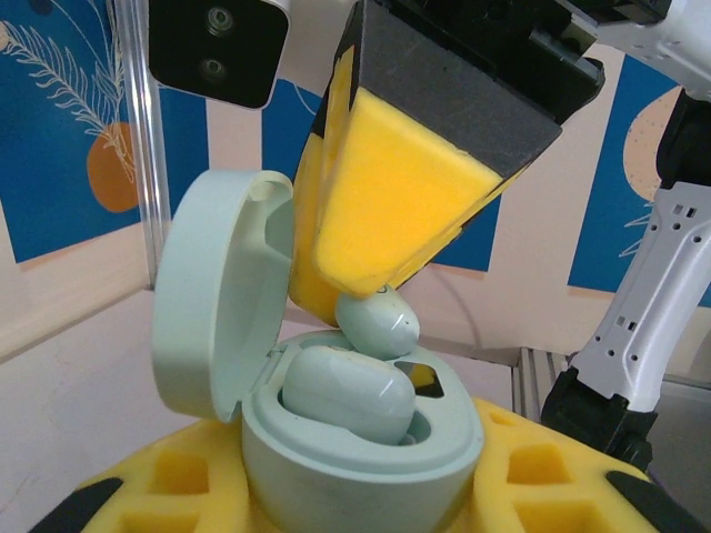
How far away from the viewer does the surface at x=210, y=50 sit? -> About 13.8 centimeters.
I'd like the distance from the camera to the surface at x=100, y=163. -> About 75.1 centimeters.
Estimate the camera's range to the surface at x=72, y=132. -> About 68.9 centimeters.
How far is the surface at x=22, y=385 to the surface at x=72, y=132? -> About 38.9 centimeters.
